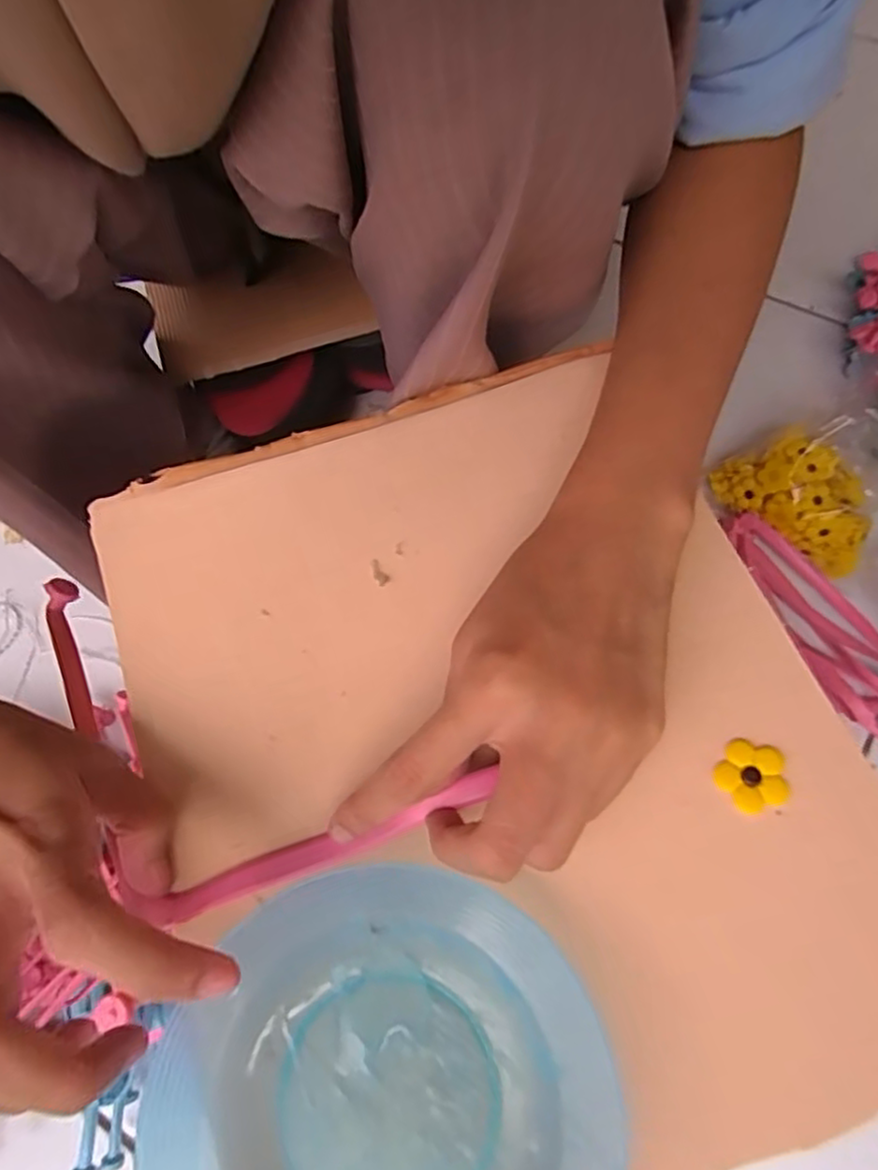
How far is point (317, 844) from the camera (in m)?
0.24
